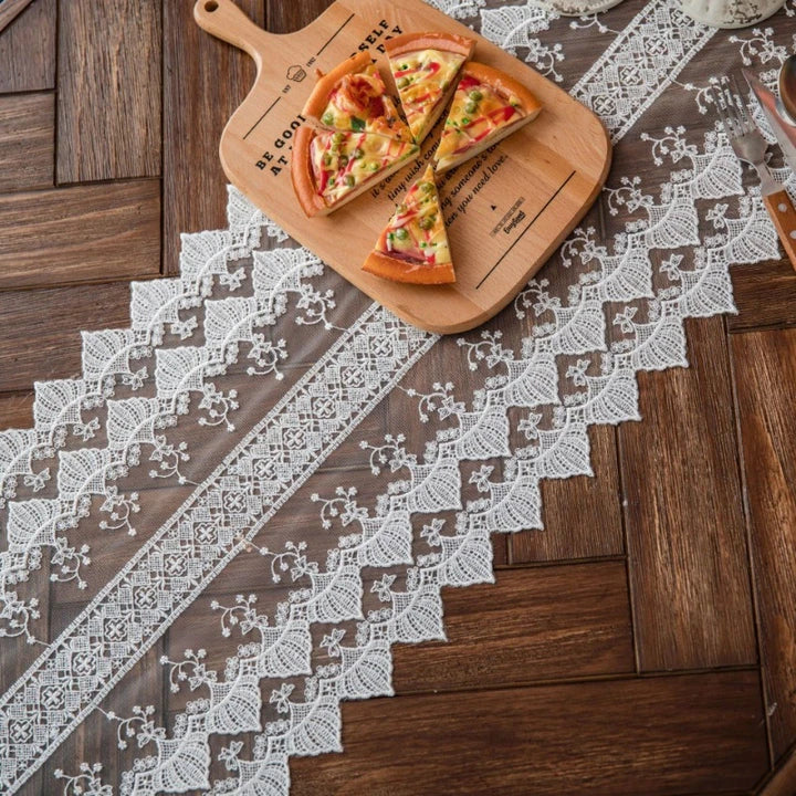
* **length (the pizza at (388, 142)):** 19.0 centimeters
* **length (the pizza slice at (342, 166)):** 9.5 centimeters
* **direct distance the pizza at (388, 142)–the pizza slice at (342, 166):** 4.0 centimeters
